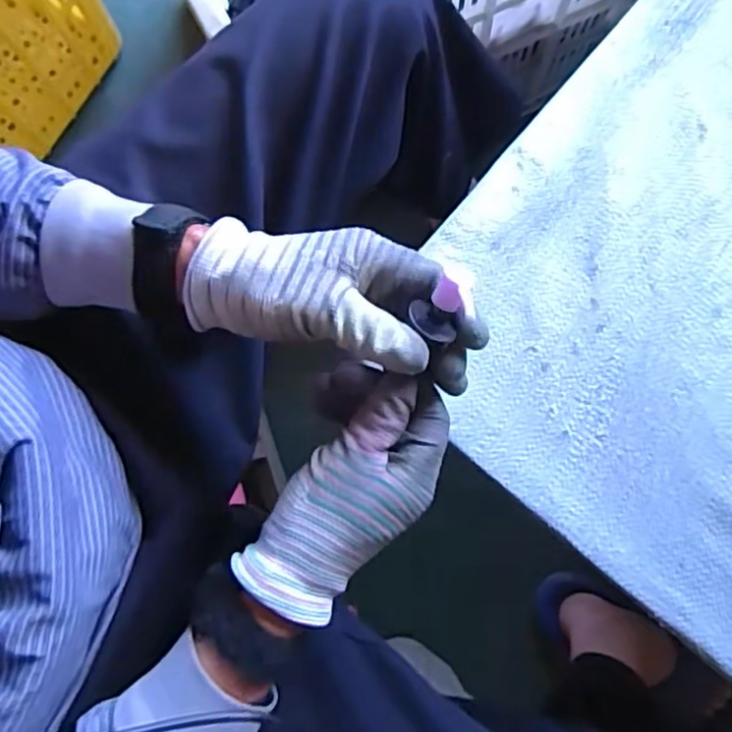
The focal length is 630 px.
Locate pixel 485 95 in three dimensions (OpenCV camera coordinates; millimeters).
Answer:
(125, -281, 602)

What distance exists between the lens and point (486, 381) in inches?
17.40

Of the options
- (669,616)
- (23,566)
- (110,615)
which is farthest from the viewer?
(669,616)

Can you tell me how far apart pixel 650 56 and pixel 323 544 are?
450 millimetres

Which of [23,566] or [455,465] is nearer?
[23,566]

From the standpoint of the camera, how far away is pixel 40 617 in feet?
1.05

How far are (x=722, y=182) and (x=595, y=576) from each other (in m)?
0.55

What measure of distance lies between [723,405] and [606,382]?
8.4 centimetres

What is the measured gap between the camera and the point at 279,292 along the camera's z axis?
0.33 m

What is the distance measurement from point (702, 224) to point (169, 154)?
1.291 ft

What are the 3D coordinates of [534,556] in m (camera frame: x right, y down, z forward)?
(0.226, 0.242, 0.841)

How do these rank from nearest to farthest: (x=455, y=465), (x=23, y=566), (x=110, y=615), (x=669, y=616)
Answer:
(x=23, y=566)
(x=110, y=615)
(x=669, y=616)
(x=455, y=465)

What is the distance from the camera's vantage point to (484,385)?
0.44 metres

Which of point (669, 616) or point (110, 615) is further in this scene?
point (669, 616)

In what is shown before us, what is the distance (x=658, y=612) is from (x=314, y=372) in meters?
0.53

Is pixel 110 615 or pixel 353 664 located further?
pixel 353 664

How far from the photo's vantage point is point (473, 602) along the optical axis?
2.744 feet

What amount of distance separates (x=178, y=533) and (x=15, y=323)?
5.97 inches

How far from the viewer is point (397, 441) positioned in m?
0.36

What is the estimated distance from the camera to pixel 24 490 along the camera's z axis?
32.2 cm

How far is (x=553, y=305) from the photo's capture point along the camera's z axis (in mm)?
444

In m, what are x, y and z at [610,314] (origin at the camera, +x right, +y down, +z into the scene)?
(0.181, -0.039, 0.439)

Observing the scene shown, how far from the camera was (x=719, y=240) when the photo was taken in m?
0.44
